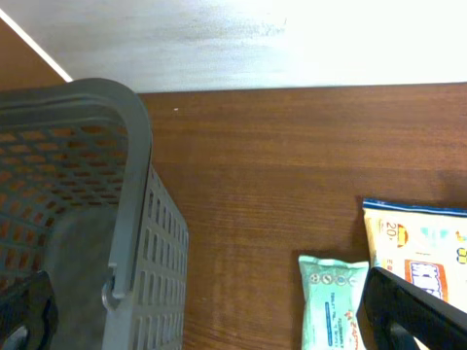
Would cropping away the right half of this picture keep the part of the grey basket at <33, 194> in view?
yes

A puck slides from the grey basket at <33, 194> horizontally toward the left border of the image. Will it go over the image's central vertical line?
no

